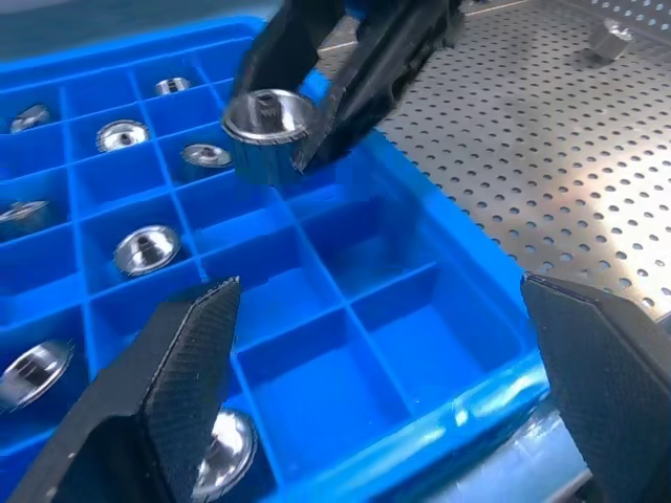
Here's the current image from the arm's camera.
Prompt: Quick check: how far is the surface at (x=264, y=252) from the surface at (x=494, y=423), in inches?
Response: 5.7 in

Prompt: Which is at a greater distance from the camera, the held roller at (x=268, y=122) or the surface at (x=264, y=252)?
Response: the surface at (x=264, y=252)

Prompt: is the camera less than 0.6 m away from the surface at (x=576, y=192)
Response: yes

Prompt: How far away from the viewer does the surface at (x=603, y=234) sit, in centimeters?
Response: 29.1 cm

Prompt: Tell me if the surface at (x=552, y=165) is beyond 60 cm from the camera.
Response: no

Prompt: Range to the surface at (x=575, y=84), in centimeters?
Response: 43.7 cm

